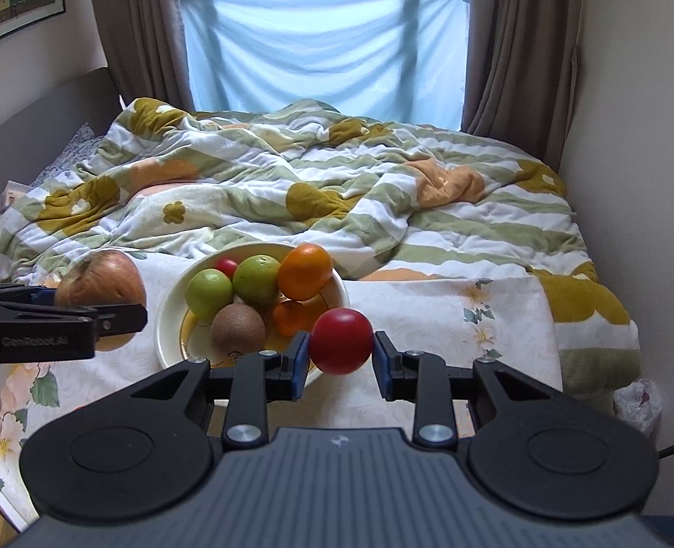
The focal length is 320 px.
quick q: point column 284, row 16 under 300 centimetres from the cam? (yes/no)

yes

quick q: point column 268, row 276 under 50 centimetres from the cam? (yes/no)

yes

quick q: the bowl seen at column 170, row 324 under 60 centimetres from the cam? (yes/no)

yes

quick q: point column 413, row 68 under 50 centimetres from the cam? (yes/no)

no

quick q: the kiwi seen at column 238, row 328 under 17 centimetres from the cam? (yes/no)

no

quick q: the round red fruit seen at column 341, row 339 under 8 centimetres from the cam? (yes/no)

no

